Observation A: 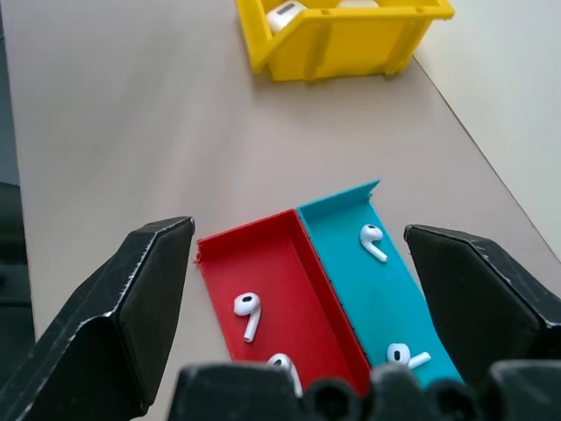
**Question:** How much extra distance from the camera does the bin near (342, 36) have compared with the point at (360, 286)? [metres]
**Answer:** 0.041

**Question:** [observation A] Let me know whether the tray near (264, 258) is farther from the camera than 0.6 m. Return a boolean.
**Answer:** False

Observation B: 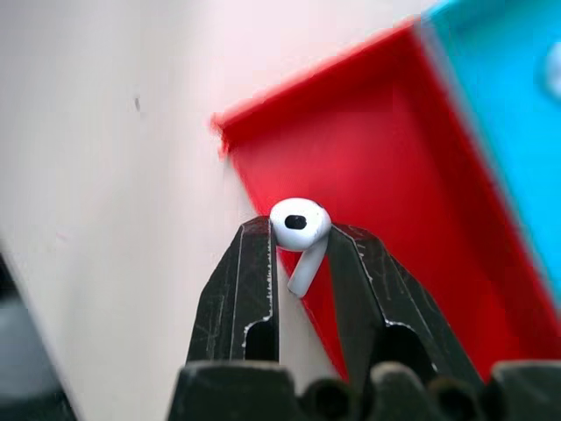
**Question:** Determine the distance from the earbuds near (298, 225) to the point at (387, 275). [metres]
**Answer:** 0.034

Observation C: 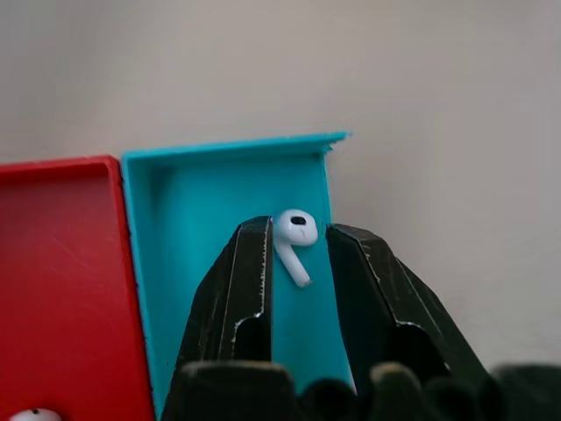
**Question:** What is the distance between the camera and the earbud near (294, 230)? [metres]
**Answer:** 0.148

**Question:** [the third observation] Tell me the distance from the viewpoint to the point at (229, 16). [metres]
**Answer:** 0.152

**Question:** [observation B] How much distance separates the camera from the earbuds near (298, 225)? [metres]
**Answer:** 0.099

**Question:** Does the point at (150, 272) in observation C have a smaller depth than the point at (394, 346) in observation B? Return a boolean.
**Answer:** False

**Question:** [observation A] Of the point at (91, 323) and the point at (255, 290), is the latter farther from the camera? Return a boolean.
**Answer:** True

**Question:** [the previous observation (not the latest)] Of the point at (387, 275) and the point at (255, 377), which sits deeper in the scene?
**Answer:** point at (387, 275)

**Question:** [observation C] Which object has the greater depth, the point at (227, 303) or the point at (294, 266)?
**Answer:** point at (294, 266)

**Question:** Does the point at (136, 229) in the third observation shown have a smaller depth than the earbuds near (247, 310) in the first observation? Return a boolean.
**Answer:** True

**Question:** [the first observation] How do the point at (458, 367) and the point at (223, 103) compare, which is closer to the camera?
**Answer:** point at (458, 367)

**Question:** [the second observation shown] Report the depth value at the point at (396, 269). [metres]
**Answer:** 0.073

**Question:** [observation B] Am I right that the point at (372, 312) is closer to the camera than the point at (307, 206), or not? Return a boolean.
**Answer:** True

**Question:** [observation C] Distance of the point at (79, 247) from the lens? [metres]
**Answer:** 0.142

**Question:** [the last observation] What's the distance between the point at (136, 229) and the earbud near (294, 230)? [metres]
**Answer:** 0.063

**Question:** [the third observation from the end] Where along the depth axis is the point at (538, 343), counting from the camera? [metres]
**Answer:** 0.060

